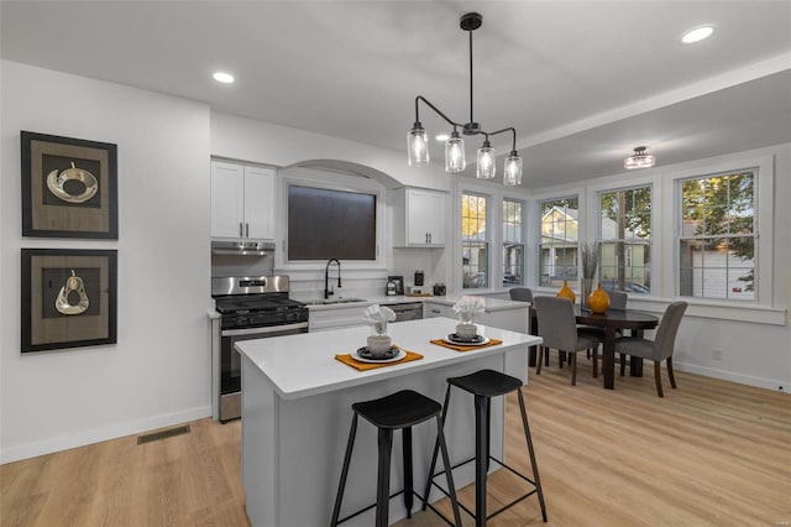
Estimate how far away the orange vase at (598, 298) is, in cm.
420.9
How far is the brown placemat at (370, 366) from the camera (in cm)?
167.0
